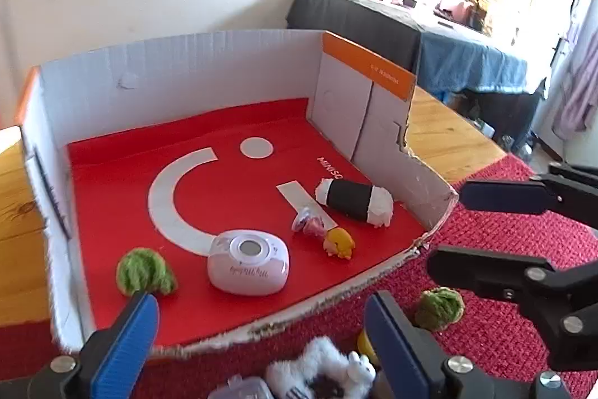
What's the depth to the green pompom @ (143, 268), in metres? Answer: 0.205 m
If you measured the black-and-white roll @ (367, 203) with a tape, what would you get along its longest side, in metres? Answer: 0.067 m
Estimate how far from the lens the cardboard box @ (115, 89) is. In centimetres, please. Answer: 27.8 cm
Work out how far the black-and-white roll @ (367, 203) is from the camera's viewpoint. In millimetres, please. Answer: 272 mm
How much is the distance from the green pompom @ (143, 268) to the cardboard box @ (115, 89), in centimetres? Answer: 17.0 cm
